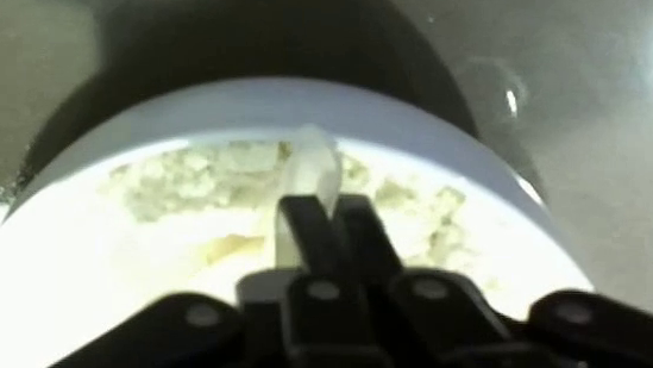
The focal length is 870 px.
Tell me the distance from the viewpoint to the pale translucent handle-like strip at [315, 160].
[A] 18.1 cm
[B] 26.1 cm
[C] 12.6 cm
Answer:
A
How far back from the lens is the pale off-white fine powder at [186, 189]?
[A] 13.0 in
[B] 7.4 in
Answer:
B
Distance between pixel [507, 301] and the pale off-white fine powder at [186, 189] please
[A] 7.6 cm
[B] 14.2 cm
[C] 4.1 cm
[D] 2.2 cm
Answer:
A
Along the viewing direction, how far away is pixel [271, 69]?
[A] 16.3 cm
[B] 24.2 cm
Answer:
B
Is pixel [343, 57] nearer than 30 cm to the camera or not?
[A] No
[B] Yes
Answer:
B
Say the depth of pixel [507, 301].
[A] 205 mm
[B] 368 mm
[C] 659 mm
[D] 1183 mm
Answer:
A
